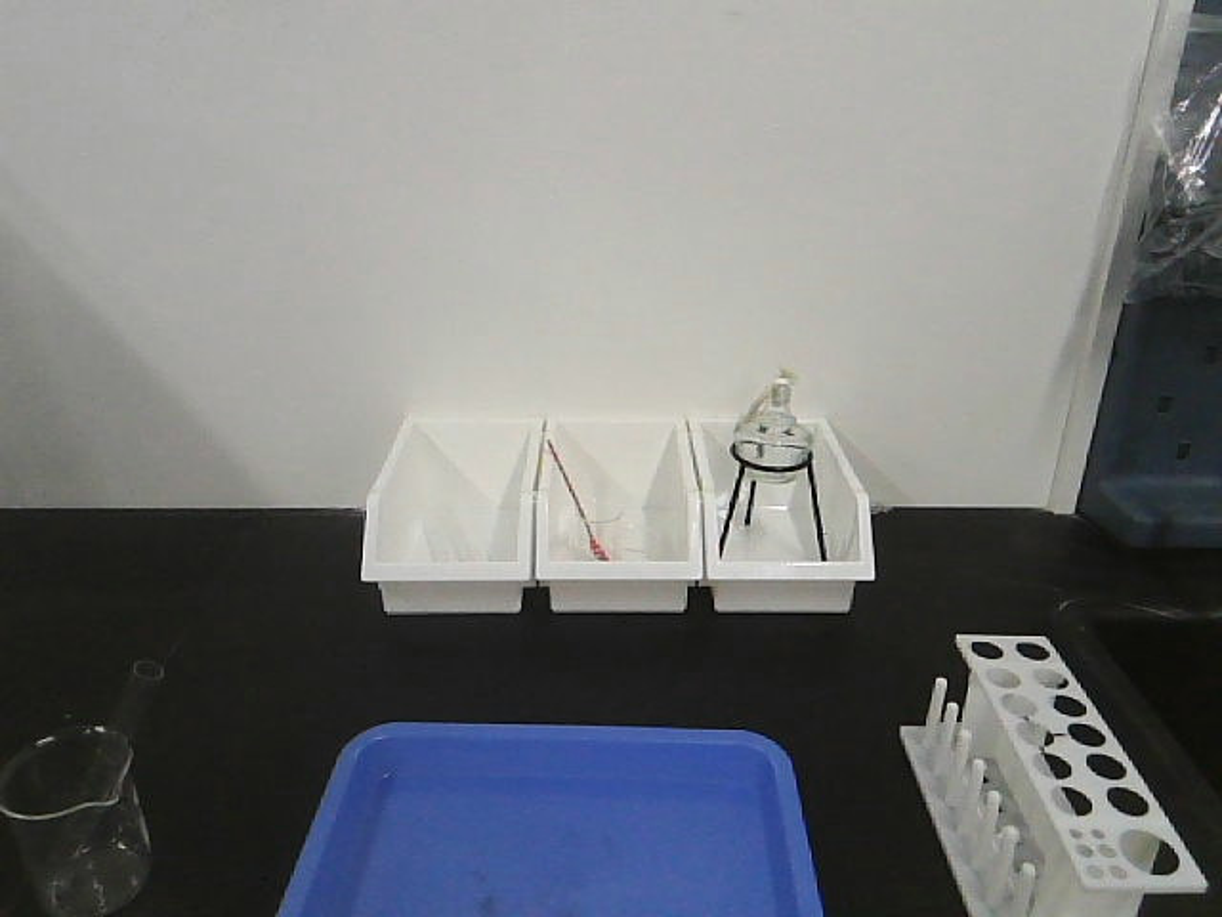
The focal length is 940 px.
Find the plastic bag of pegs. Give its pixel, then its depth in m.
(1177, 262), 0.877 m
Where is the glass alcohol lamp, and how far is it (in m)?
(770, 438), 0.930 m
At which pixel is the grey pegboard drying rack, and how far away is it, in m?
(1167, 348), 0.978 m
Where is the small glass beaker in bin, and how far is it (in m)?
(604, 532), 0.998 m
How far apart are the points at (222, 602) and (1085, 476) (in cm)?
93.4
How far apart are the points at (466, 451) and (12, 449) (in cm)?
51.0
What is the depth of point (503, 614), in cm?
89.4
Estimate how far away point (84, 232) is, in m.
0.962
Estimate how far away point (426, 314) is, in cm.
99.4
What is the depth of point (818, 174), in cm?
94.2
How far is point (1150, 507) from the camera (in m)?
0.991
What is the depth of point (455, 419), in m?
1.041
